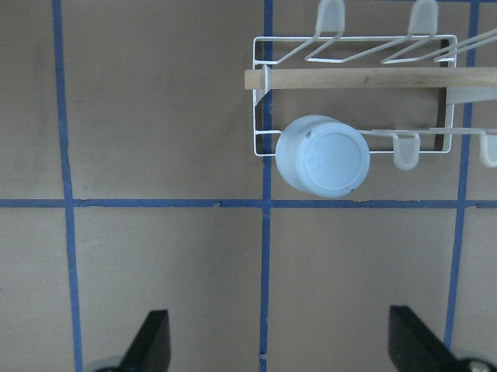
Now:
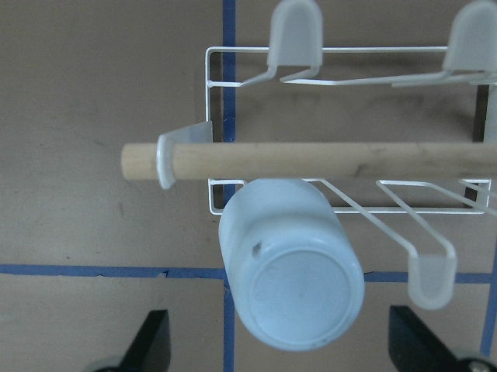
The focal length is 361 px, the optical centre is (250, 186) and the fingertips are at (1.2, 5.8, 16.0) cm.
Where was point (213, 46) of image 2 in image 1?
[258, 36]
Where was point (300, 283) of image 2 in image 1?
[333, 153]
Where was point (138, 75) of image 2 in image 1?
[203, 57]
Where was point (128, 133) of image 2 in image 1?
[195, 99]
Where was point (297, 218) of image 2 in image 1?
[329, 121]
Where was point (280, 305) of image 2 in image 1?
[322, 166]
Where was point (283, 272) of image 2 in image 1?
[323, 146]
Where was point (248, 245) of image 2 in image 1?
[302, 135]
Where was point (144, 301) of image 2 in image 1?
[203, 225]
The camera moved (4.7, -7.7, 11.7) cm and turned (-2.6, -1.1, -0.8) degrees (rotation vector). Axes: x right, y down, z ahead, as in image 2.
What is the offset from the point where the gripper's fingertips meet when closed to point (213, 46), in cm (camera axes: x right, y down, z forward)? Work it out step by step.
Same point in image 1: (258, 36)
Lens distortion: small
Without the rotation = (258, 36) rotated by (2.6, 1.1, 0.8) degrees = (267, 16)
Shift in x = 267 − 213 = 54 px
Pixels from centre = 267 − 250 = 17 px
Depth = (focal length × move right − pixels from centre × move ahead) ÷ shift = (361 × 4.7 − 17 × 11.7) ÷ 54 = (1696.7 − 198.9) ÷ 54 = 1497.8 ÷ 54 = 27.7 cm
Right of the camera = (x − centre x) × depth ÷ focal length = (213 − 250) × 27.7 ÷ 361 = -2.8 cm
Down from the camera = (y − centre y) × depth ÷ focal length = (46 − 186) × 27.7 ÷ 361 = -10.7 cm
Offset = (right, down, depth) − fingertips = (-2.8, -10.7, 27.7) − (1.2, 5.8, 16.0) = (-4.0, -16.5, 11.7) cm
If I closed now, would that point be between the fingertips? no
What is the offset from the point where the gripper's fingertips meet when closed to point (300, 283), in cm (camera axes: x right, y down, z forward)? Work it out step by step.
Same point in image 1: (333, 153)
Lens distortion: small
Without the rotation = (333, 153) rotated by (2.6, 1.1, 0.8) degrees = (341, 137)
Shift in y = 137 − 283 = -146 px
Pixels from centre = 137 − 186 = -49 px
Depth = (focal length × move down − pixels from centre × move ahead) ÷ shift = (361 × (-7.7) − (-49) × 11.7) ÷ (-146) = (-2779.7 − (-573.3)) ÷ (-146) = -2206.4 ÷ (-146) = 15.1 cm
Right of the camera = (x − centre x) × depth ÷ focal length = (300 − 250) × 15.1 ÷ 361 = 2.1 cm
Down from the camera = (y − centre y) × depth ÷ focal length = (283 − 186) × 15.1 ÷ 361 = 4.1 cm
Offset = (right, down, depth) − fingertips = (2.1, 4.1, 15.1) − (1.2, 5.8, 16.0) = (0.9, -1.7, -0.9) cm
If I closed now, would that point be between the fingertips? maybe
